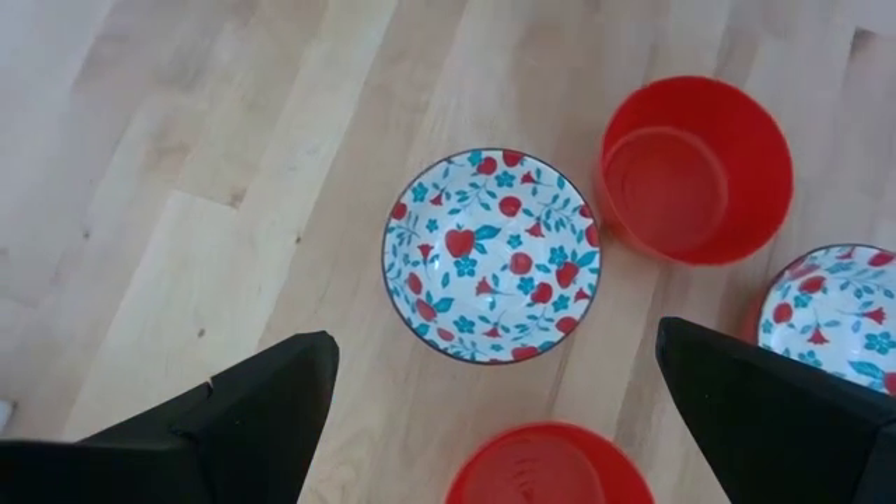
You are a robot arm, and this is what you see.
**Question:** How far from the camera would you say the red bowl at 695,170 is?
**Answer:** 12.4 inches.

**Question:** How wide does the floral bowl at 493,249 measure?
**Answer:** 4.7 inches.

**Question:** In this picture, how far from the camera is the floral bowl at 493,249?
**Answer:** 11.5 inches.

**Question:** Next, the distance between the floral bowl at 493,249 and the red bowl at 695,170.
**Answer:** 6.1 inches.

